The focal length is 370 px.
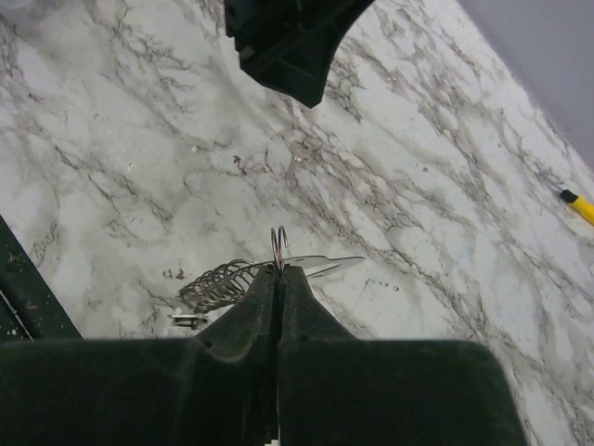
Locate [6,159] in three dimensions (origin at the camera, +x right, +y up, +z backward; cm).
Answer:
(-26.3, 6.0, -32.3)

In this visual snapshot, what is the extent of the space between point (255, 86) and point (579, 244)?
20.06 inches

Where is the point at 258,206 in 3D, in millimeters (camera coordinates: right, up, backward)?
(-44, 20, -385)

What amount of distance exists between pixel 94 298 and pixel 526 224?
0.54 metres

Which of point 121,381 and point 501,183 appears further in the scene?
point 501,183

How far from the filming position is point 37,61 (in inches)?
14.06

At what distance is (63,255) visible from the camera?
315 mm

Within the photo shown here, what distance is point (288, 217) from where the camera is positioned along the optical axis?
392mm

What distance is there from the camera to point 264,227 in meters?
0.38

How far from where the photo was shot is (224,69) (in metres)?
0.42

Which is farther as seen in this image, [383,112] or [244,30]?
[383,112]

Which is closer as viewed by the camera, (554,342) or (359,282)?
(359,282)

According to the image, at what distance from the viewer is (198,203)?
36.6 centimetres

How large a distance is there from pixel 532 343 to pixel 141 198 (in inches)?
18.99

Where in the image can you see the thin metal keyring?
(278, 242)

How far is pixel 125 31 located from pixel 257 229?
265 millimetres

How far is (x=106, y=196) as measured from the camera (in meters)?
0.34

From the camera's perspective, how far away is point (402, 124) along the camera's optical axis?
19.08 inches
